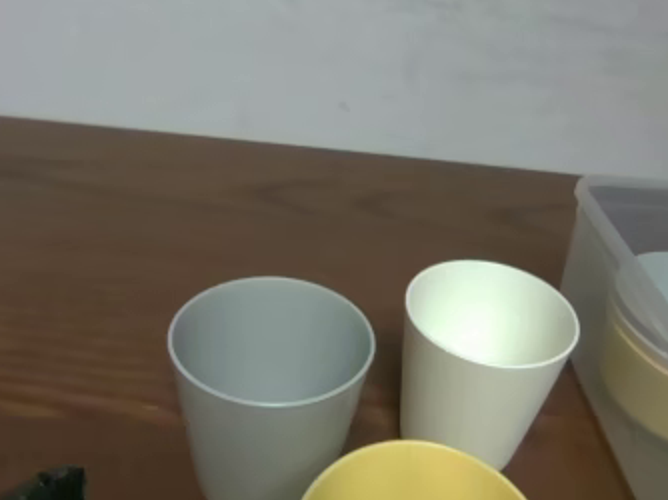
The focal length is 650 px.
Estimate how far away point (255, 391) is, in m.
0.301
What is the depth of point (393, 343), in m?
0.387
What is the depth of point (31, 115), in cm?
57.4
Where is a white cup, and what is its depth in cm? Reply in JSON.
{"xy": [491, 327], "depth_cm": 32.2}
